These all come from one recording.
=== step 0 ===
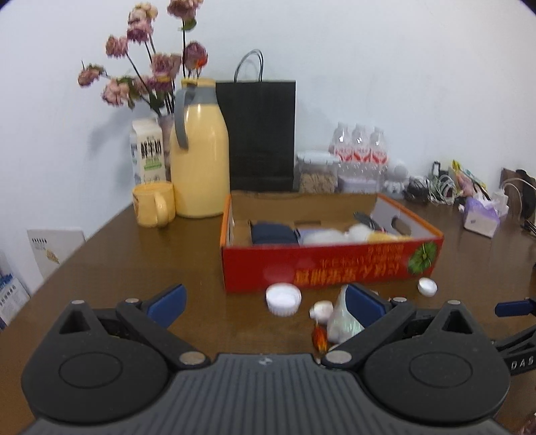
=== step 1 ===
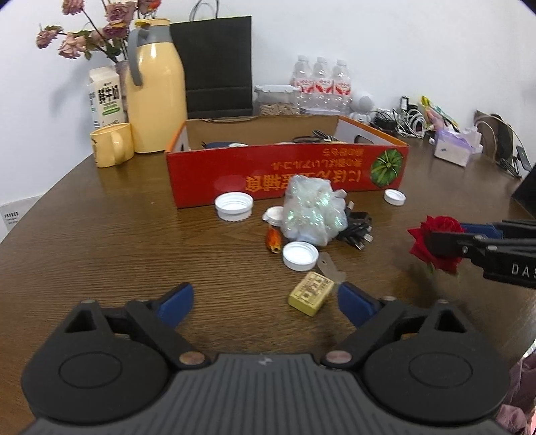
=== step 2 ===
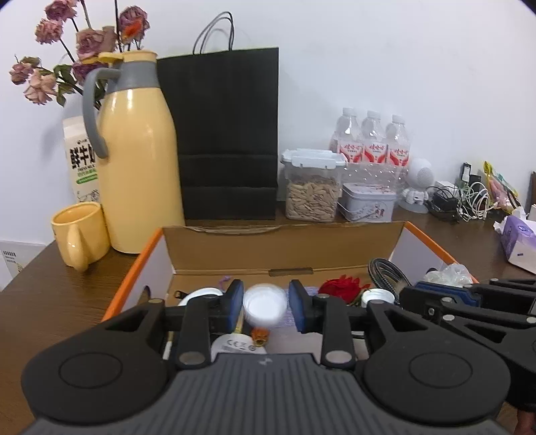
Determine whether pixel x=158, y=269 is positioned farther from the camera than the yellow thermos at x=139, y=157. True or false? False
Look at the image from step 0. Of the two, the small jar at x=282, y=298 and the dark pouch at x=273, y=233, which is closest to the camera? The small jar is in front.
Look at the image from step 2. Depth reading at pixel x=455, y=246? 15.2 inches.
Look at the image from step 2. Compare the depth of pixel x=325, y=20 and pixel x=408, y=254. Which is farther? The more distant is pixel x=325, y=20.
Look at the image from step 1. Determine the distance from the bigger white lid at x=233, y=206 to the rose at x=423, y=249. Around 7.4 inches.
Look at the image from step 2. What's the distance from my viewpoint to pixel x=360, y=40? It's about 17.1 inches away.
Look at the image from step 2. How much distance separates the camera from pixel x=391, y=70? Somewhere near 18.3 inches.
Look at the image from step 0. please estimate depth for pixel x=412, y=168 I'd say 30.7 inches.
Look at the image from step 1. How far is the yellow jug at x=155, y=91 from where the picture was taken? 16.9 inches or so.
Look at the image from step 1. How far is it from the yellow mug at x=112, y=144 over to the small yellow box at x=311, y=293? I'd say 18.3 inches.
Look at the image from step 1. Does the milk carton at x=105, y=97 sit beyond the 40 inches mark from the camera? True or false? False
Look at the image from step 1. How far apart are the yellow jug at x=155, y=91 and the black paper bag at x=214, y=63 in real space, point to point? Around 7.7 inches.
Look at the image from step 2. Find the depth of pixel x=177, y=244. 11.6 inches or so.
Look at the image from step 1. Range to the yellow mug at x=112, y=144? Somewhere near 16.2 inches.
